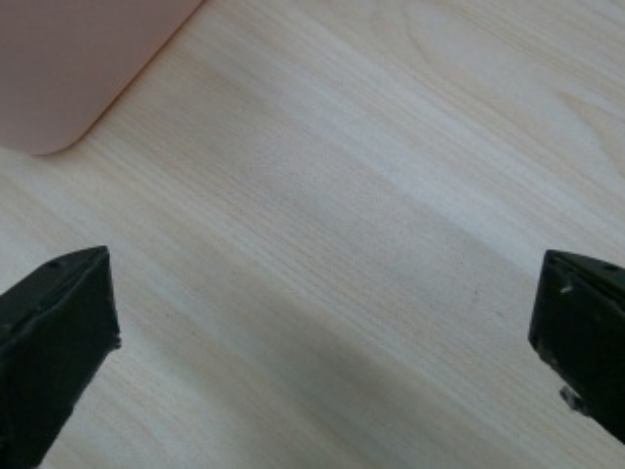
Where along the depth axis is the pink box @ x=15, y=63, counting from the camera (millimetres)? 116 millimetres
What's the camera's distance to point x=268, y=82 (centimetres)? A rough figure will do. 17 centimetres
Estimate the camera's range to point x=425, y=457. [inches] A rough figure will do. 6 inches
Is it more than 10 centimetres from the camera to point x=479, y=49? Yes
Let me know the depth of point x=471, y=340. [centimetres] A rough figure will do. 15 centimetres
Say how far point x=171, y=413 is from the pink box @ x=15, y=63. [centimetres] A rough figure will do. 11 centimetres
